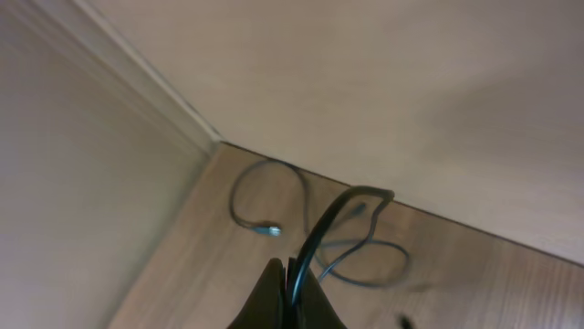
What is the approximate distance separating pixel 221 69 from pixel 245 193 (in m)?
0.258

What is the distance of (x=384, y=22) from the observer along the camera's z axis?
0.174 meters

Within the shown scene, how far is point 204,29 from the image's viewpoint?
27.2 cm

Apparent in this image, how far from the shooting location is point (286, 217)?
0.491 m

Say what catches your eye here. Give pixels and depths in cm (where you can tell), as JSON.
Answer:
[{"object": "pale wall", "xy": [83, 174], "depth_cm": 41.6}, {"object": "black cable", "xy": [335, 217]}]

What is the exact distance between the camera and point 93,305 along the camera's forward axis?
49.1 centimetres

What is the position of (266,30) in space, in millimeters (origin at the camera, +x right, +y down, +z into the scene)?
(-17, -104, 231)

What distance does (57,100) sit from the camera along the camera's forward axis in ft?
1.192

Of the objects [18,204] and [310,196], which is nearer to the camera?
[18,204]

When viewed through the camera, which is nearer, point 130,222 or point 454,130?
point 454,130

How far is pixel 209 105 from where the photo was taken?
1.510ft

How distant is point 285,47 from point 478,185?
231 millimetres

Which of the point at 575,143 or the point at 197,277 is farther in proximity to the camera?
the point at 197,277

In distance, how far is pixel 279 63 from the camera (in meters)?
0.265

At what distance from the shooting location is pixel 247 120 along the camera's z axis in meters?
0.434

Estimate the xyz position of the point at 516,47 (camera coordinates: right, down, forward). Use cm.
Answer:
(11.7, -6.0, 15.0)

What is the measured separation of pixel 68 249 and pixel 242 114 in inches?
12.63

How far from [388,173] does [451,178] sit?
7.6 cm
